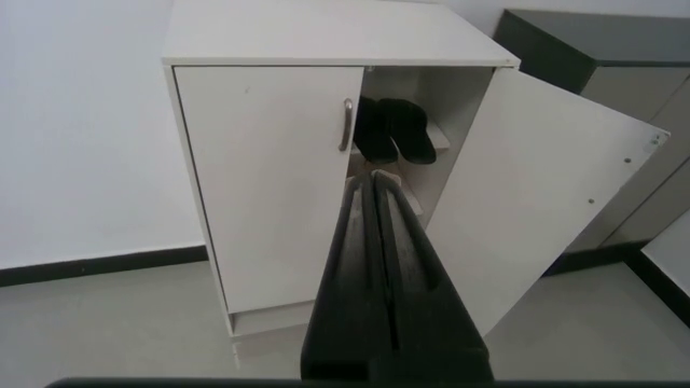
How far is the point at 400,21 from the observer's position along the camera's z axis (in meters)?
0.678

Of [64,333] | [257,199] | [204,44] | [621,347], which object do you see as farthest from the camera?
[621,347]

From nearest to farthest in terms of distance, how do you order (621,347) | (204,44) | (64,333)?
(204,44)
(64,333)
(621,347)

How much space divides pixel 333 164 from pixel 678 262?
4.961 feet

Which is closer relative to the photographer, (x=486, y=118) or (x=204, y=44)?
(x=204, y=44)

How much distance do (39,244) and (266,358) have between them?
0.739 m

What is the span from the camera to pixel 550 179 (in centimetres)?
65.2

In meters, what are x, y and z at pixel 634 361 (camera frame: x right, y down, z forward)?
(1.006, 0.572, 1.203)

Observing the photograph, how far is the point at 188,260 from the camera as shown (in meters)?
1.209

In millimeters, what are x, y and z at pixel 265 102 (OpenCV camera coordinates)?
(-117, -142, 537)

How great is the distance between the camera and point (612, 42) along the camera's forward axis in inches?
30.09

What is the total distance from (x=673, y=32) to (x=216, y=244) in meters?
1.211

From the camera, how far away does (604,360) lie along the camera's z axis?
3.906 feet

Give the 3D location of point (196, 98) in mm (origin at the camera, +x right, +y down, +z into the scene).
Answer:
(-206, -138, 499)

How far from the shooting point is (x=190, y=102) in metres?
0.501

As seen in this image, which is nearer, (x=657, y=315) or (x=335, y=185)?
(x=335, y=185)

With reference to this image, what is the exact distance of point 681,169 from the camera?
1055 millimetres

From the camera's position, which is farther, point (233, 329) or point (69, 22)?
point (233, 329)

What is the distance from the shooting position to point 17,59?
69.8 cm

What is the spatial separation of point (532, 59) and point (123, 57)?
2.952 ft

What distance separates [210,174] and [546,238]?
0.659 metres

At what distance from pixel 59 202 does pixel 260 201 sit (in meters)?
0.651

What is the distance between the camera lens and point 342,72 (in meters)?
0.539
